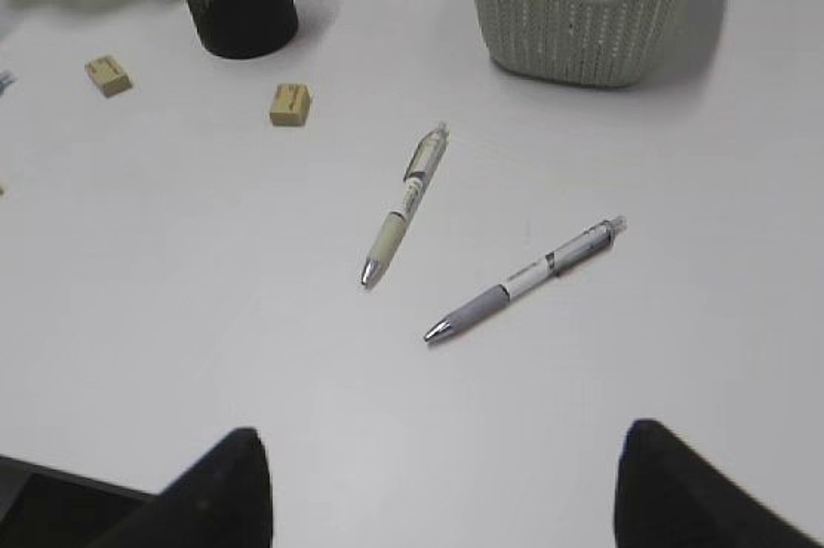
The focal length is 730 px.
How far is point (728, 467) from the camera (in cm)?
34.5
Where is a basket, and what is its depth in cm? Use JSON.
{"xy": [593, 43], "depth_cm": 47.4}
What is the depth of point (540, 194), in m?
0.453
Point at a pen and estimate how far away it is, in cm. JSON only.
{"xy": [596, 237], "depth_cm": 42.1}
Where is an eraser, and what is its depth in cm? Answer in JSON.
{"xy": [291, 102], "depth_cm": 49.7}
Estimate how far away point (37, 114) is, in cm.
51.8
